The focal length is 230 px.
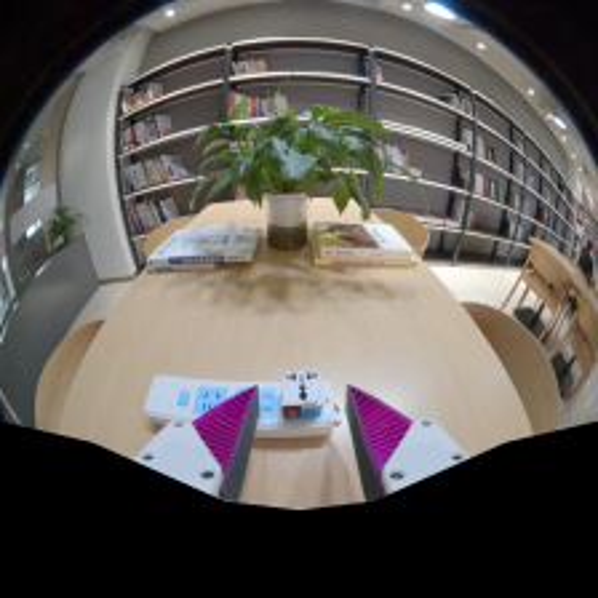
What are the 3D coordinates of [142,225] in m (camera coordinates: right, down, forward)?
(-1.481, -0.687, 1.760)

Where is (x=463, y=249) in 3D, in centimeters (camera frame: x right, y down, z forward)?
(200.1, -59.5, 229.3)

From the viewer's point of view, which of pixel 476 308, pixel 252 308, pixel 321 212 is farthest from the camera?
pixel 321 212

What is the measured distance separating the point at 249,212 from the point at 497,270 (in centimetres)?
287.8

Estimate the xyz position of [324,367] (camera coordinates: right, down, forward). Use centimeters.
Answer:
(3.0, 8.3, 27.4)

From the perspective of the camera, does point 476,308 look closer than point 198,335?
No

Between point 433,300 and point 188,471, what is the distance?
1.413 ft

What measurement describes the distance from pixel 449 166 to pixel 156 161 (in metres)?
2.745

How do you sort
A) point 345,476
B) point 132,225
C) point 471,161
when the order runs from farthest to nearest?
point 132,225, point 471,161, point 345,476

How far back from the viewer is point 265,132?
348 millimetres

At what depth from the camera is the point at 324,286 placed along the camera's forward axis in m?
0.407

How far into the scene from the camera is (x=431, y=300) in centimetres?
37.7

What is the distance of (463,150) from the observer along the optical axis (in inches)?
53.26

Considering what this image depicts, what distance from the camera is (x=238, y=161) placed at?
0.326 meters

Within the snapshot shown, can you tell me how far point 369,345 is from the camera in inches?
11.81

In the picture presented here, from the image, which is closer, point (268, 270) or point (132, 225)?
point (268, 270)

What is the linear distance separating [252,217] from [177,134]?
53.33 inches

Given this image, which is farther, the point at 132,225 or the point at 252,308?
the point at 132,225

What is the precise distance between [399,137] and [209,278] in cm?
209.6

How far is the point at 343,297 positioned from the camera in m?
0.383

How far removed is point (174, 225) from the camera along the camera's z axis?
2.660 ft

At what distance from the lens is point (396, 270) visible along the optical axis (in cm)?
45.5

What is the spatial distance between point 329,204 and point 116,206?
1.889 meters
